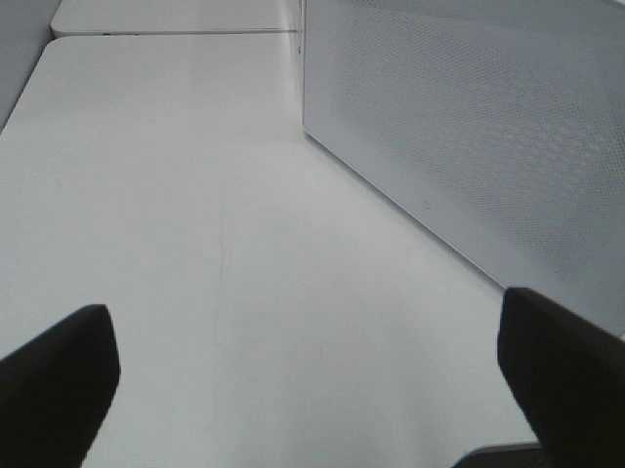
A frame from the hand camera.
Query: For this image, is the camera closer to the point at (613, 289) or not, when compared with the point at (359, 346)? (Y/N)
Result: Y.
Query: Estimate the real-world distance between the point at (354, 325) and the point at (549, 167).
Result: 18.8 centimetres.
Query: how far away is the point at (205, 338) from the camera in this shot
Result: 38.7 centimetres.
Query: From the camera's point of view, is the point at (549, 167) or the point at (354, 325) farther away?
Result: The point at (354, 325).
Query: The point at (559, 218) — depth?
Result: 32.7 centimetres.
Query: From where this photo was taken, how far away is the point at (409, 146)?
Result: 41.0 centimetres.
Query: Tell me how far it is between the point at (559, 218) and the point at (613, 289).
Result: 5.6 centimetres.
